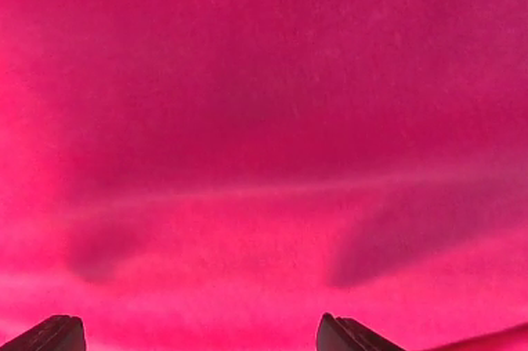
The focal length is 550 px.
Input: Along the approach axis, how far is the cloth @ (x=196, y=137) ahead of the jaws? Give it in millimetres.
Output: Around 9 mm.
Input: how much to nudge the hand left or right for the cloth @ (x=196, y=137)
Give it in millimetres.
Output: Right 2 mm.
